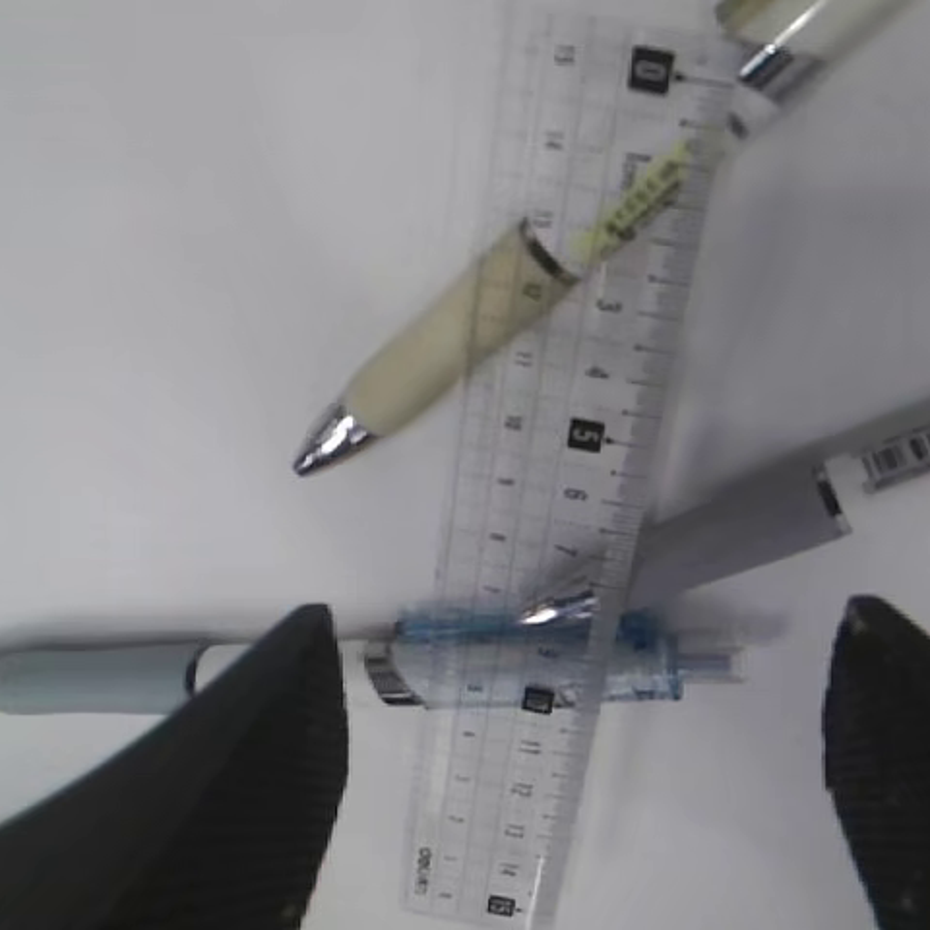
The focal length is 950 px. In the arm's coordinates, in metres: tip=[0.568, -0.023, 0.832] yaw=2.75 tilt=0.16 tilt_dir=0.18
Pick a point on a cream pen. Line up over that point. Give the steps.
Cream pen: at (473, 330)
Going straight down, the gripper lands at: (599, 521)
Offset right in the picture ≈ -0.018 m
Offset up in the picture ≈ 0.028 m
Picture right, in the arm's axes = (cos(yaw), sin(yaw)) = (cos(2.75), sin(2.75)) = (-0.924, 0.382)
Picture up, in the arm's axes = (-sin(yaw), cos(yaw)) = (-0.382, -0.924)
Move = offset right × picture right + offset up × picture up = -0.018 × (-0.924, 0.382) + 0.028 × (-0.382, -0.924) = (0.006, -0.033) m
Target = tip + move = (0.568, -0.023) + (0.006, -0.033) = (0.574, -0.056) m
Length of the move = √(0.006² + (-0.033)²) = 0.034 m
Already lined up (within 0.02 m)? 0.034 ≥ 0.02, so no
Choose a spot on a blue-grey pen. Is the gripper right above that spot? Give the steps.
Blue-grey pen: at (140, 675)
Going straight down, the gripper lands at: (599, 521)
Offset right in the picture ≈ -0.081 m
Offset up in the picture ≈ -0.040 m
Picture right, in the arm's axes = (cos(yaw), sin(yaw)) = (cos(2.75), sin(2.75)) = (-0.924, 0.382)
Picture up, in the arm's axes = (-sin(yaw), cos(yaw)) = (-0.382, -0.924)
Move = offset right × picture right + offset up × picture up = -0.081 × (-0.924, 0.382) + (-0.040) × (-0.382, -0.924) = (0.090, 0.006) m
Target = tip + move = (0.568, -0.023) + (0.090, 0.006) = (0.658, -0.017) m
Length of the move = √(0.090² + 0.006²) = 0.090 m
Lined up (within 0.02 m)? 0.090 ≥ 0.02, so no
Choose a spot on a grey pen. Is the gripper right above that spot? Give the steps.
Grey pen: at (876, 475)
Going straight down, the gripper lands at: (599, 521)
Offset right in the picture ≈ 0.040 m
Offset up in the picture ≈ 0.008 m
Picture right, in the arm's axes = (cos(yaw), sin(yaw)) = (cos(2.75), sin(2.75)) = (-0.924, 0.382)
Picture up, in the arm's axes = (-sin(yaw), cos(yaw)) = (-0.382, -0.924)
Move = offset right × picture right + offset up × picture up = 0.040 × (-0.924, 0.382) + 0.008 × (-0.382, -0.924) = (-0.040, 0.008) m
Target = tip + move = (0.568, -0.023) + (-0.040, 0.008) = (0.528, -0.015) m
Length of the move = √((-0.040)² + 0.008²) = 0.041 m
Lined up (within 0.02 m)? 0.041 ≥ 0.02, so no
